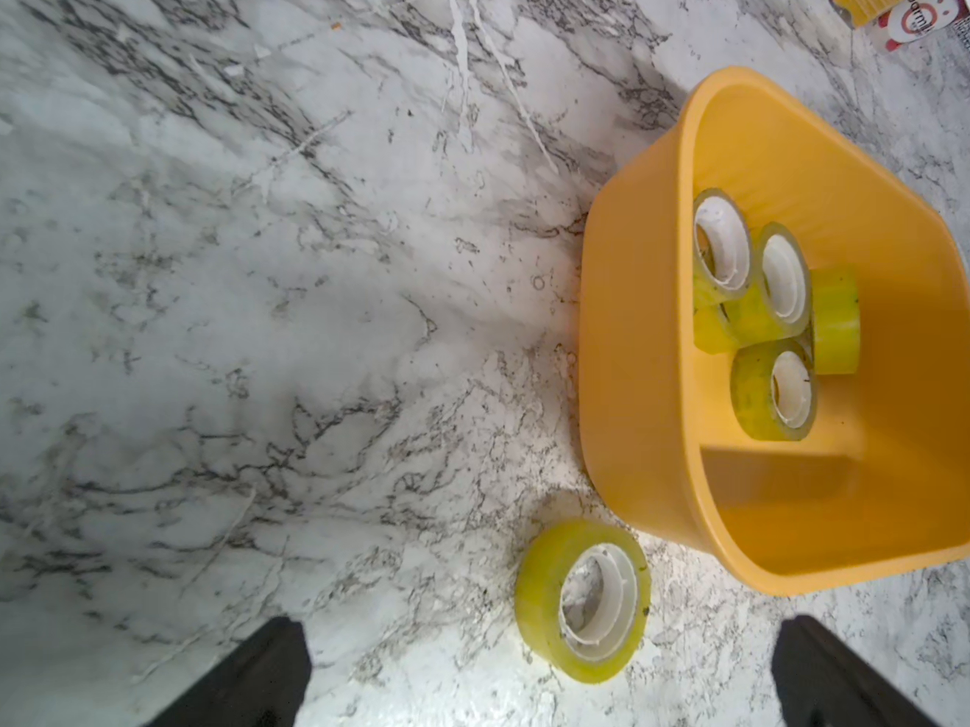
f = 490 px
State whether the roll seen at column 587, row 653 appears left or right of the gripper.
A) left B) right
B
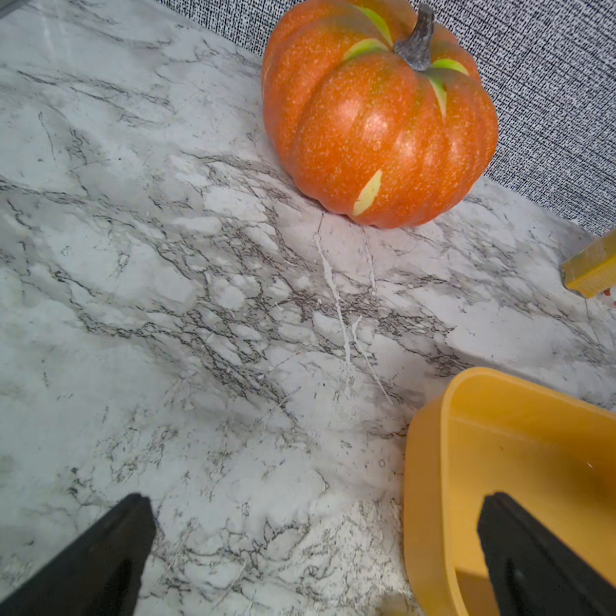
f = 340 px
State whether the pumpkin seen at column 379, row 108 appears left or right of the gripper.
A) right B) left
A
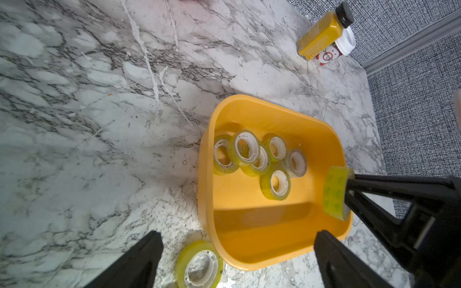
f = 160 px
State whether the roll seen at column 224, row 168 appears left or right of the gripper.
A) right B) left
B
